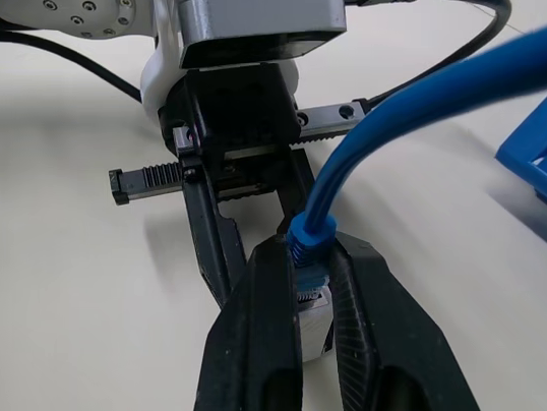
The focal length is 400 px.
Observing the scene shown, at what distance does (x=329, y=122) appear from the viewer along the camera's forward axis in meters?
0.155

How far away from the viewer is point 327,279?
97 mm

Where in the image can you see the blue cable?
(425, 109)

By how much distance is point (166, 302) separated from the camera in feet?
0.545

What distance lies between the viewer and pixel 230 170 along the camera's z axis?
0.144m

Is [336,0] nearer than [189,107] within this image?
Yes

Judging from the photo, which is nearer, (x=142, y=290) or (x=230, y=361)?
(x=230, y=361)

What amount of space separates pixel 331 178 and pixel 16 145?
0.228 meters

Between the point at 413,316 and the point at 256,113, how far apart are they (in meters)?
0.089

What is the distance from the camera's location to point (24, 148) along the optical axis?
0.750ft

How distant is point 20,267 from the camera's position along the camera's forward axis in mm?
178

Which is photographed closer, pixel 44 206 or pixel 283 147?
pixel 283 147

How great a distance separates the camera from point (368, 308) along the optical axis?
6.7 cm

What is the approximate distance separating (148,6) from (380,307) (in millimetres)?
157

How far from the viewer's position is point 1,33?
178 millimetres

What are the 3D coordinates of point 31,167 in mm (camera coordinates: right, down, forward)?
(-134, -21, 219)

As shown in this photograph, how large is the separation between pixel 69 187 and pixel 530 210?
0.237m

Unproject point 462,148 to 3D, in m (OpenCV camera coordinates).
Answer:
(0.108, -0.033, 0.231)
